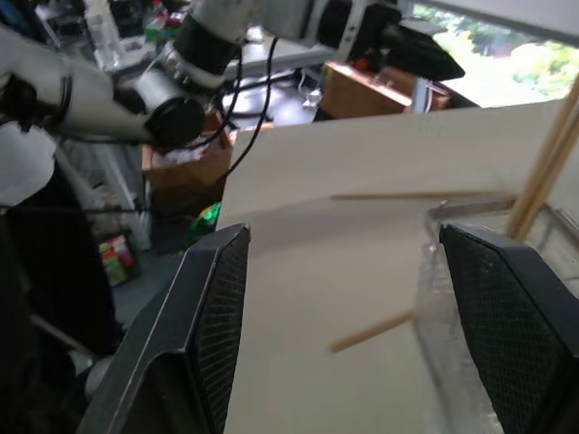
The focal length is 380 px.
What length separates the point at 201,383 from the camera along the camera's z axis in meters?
0.06

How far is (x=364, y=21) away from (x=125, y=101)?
0.24m

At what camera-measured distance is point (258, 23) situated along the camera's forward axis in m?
0.38

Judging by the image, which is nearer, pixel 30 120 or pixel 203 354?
pixel 203 354

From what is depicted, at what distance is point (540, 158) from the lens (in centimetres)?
26.2

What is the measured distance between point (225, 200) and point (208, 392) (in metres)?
0.49

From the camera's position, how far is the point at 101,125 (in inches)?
14.06

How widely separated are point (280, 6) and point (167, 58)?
4.84 inches

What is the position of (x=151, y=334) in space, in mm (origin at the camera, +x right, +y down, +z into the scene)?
(-22, 19, 60)

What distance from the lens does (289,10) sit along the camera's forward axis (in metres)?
0.35

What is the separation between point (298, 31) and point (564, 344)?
1.198ft

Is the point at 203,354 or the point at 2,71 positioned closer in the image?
the point at 203,354

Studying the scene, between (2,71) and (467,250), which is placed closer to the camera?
(467,250)

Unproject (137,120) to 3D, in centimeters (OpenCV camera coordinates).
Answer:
(-15.1, -9.5, 37.7)

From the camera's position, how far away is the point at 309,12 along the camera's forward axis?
351 mm

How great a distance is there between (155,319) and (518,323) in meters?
0.06

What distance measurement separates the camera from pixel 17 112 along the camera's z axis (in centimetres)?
30.2

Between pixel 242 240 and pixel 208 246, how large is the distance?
15mm

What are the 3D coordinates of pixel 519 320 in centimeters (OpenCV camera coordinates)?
(4.0, 1.8, 6.6)

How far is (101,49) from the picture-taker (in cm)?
106.4

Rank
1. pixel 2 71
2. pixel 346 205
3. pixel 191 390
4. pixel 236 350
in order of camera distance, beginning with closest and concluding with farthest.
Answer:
pixel 191 390 < pixel 236 350 < pixel 2 71 < pixel 346 205

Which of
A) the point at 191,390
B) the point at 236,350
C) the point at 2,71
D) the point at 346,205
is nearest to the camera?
the point at 191,390

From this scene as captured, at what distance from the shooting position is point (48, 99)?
0.32 m
